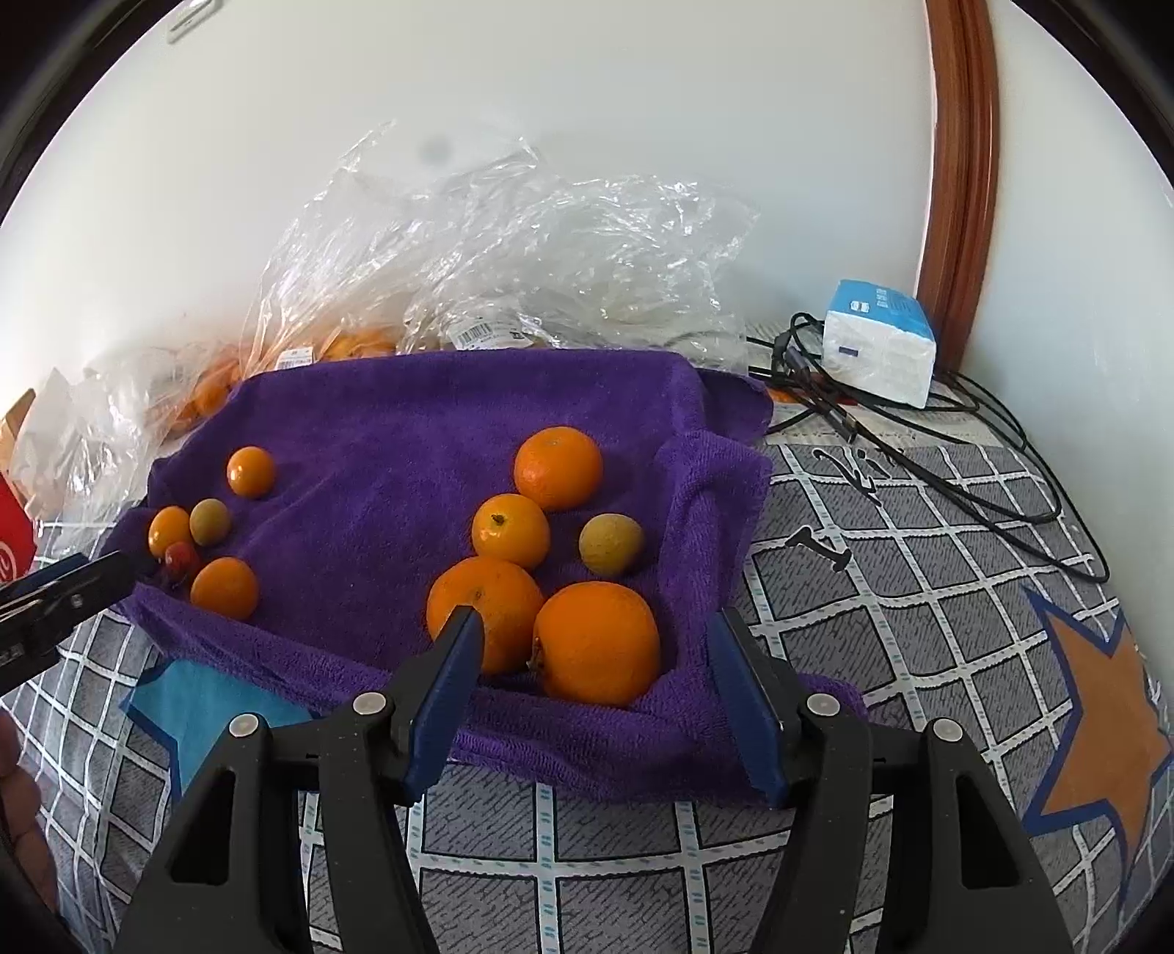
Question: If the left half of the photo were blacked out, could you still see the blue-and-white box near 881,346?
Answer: yes

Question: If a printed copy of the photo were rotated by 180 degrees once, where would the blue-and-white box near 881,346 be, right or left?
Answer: left

